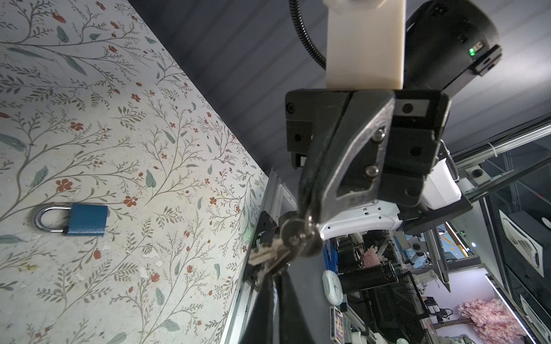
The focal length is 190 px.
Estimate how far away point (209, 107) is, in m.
0.58
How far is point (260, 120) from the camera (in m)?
0.65
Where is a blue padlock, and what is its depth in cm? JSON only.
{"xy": [89, 215], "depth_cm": 24.3}
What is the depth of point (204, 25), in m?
0.54
